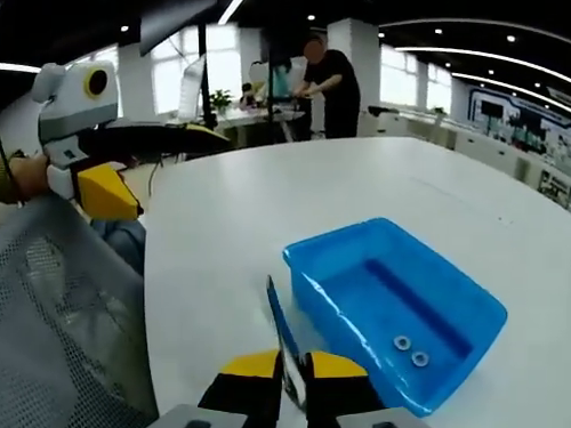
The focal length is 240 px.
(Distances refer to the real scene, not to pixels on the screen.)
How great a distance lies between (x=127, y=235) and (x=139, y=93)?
153.03 inches

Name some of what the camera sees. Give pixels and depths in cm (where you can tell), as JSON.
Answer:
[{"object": "white table", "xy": [266, 187], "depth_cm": 46.3}, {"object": "tweezers", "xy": [274, 312]}, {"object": "blue container", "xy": [326, 256], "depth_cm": 22.2}]

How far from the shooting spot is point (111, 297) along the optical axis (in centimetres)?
18.5

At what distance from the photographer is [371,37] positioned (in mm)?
3030

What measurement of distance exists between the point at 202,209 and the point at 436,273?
13.96 inches

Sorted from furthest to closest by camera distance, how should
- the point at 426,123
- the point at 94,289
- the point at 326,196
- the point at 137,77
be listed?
the point at 137,77 → the point at 426,123 → the point at 326,196 → the point at 94,289

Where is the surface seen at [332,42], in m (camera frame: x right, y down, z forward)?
(0.774, -2.967, 3.332)

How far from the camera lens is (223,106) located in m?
2.878

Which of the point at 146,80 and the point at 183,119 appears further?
the point at 146,80

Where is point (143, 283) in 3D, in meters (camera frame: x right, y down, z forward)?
(-0.170, 0.079, 0.243)

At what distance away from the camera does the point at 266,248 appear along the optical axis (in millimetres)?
293

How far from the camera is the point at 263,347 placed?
0.172 metres

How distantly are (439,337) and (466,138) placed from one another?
2.666 metres

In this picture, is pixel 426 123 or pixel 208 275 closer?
pixel 208 275

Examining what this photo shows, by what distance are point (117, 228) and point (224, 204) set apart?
2.017 feet

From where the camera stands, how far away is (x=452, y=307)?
0.161 m

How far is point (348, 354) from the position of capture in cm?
14.0

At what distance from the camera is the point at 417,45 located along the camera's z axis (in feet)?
11.867
